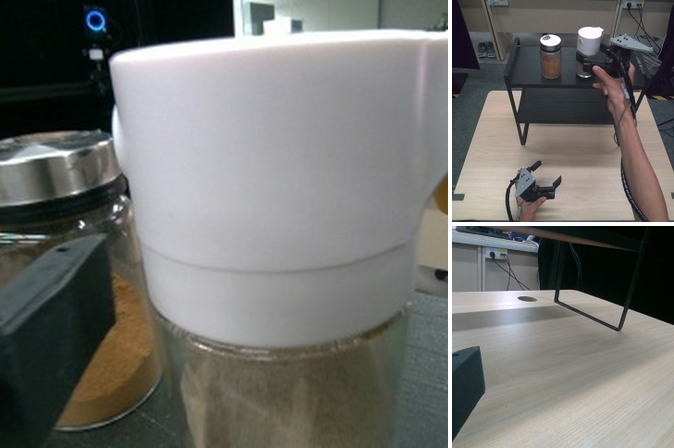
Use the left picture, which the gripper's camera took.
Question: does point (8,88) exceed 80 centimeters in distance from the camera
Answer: Yes

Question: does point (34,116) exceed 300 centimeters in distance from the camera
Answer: No

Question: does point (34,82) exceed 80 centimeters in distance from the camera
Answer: Yes

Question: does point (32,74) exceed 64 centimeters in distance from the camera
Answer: Yes

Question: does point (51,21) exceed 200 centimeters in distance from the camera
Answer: No

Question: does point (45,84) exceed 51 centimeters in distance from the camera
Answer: Yes

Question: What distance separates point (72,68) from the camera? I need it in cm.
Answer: 122.0

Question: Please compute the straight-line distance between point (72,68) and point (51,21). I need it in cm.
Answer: 12.8

